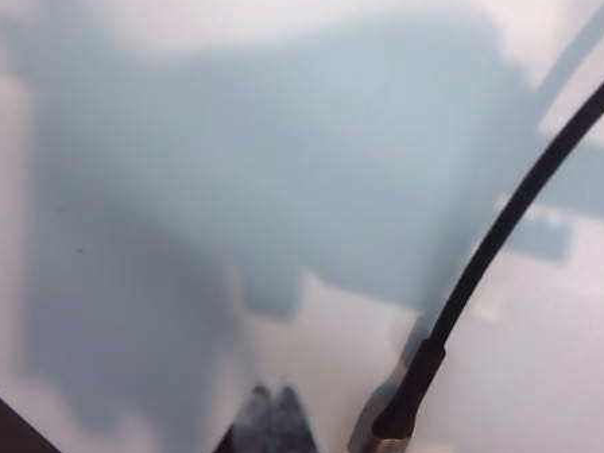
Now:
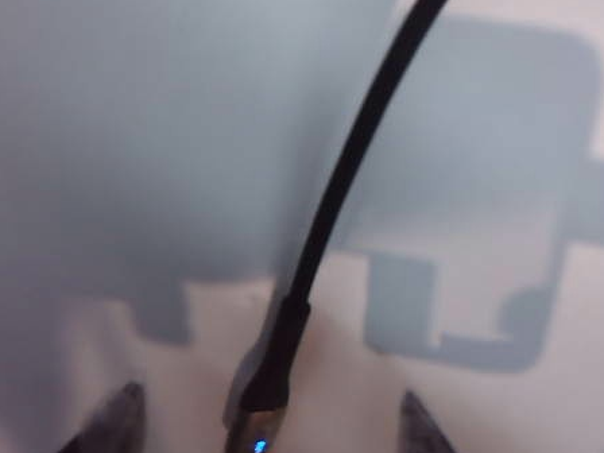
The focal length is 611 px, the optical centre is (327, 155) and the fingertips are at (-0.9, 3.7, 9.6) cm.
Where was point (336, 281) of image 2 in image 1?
[468, 334]
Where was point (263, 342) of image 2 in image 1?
[397, 373]
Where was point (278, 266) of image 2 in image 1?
[420, 309]
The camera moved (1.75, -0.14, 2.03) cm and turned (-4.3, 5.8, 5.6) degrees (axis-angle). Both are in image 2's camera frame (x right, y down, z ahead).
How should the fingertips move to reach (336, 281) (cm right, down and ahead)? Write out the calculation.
Match in image 1: (468, 334)
Lens distortion: small
Corrected for the turn = (468, 334) rotated by (4.3, -5.8, -5.6) degrees = (416, 271)
Parallax in x = 416 - 336 = 80 px
Pixels from centre = 416 - 327 = 89 px
Depth = (focal length * move right - pixels from centre * move ahead) / parallax = (611 * 1.75 - 89 * 2.03) / 80 = (1069.25 - 180.67) / 80 = 888.58 / 80 = 11.1 cm
Right of the camera = (x - centre x) * depth / focal length = (336 - 327) * 11.1 / 611 = 0.2 cm
Down from the camera = (y - centre y) * depth / focal length = (281 - 155) * 11.1 / 611 = 2.3 cm
Offset = (right, down, depth) - fingertips = (0.2, 2.3, 11.1) - (-0.9, 3.7, 9.6) = (1.1, -1.4, 1.5) cm
Between the fingers? no
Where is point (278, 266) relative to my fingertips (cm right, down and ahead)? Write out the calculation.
Match in image 1: (420, 309)
Lens distortion: small
Corrected for the turn = (420, 309) rotated by (4.3, -5.8, -5.6) degrees = (369, 253)
Parallax in x = 369 - 278 = 91 px
Pixels from centre = 369 - 327 = 42 px
Depth = (focal length * move right - pixels from centre * move ahead) / parallax = (611 * 1.75 - 42 * 2.03) / 91 = (1069.25 - 85.26) / 91 = 983.99 / 91 = 10.8 cm
Right of the camera = (x - centre x) * depth / focal length = (278 - 327) * 10.8 / 611 = -0.9 cm
Down from the camera = (y - centre y) * depth / focal length = (266 - 155) * 10.8 / 611 = 2.0 cm
Offset = (right, down, depth) - fingertips = (-0.9, 2.0, 10.8) - (-0.9, 3.7, 9.6) = (0.0, -1.7, 1.2) cm
Between the fingers? no
